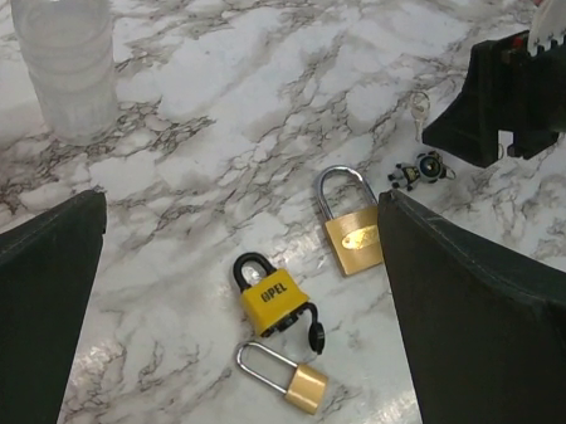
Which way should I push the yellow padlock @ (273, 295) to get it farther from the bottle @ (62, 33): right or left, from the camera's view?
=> Right
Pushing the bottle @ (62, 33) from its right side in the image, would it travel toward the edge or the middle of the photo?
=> The edge
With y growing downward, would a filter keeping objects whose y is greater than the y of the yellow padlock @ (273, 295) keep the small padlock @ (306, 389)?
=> Yes
